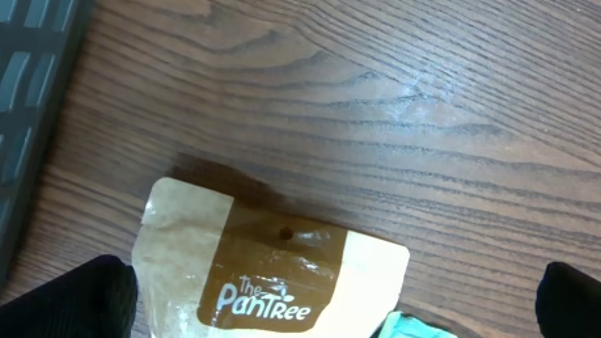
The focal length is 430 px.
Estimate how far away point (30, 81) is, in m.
0.18
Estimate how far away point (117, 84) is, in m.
0.24
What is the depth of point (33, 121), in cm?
19.8
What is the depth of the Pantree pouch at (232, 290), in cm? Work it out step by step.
Actual size ≈ 14.3 cm
Edge pixels: (132, 261), (374, 331)
Apparent size = √((374 - 132)² + (331 - 261)²) = 252 px
Depth = focal length × actual size / apparent size = 430 × 14.3 / 252 = 24.4 cm
